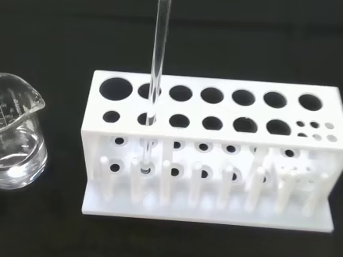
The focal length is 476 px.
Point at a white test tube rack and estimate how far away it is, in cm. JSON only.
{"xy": [212, 150], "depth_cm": 49.0}
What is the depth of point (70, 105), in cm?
53.1
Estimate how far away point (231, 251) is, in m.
0.425
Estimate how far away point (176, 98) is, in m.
0.443
